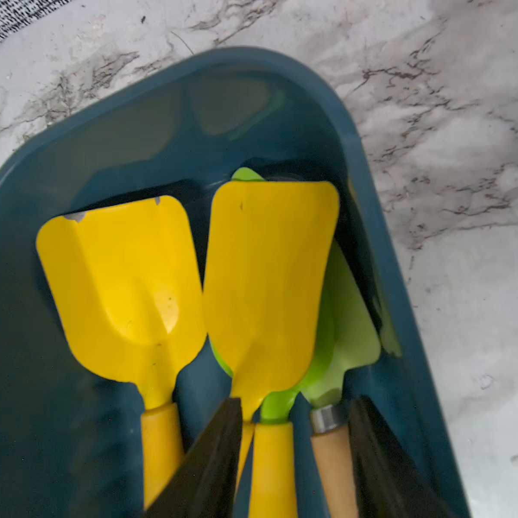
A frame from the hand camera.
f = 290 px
1. Exercise: find the lateral displacement from the fingertips to the wooden handle located at 333,466.
right 1.5 centimeters
2. how far is the yellow shovel located at 268,287 off the gripper centerline, left or right?
left 1.2 centimeters
3. Is moving up or moving down in the wrist cam view what aims the gripper at the wooden handle located at 333,466?
a) up
b) down
b
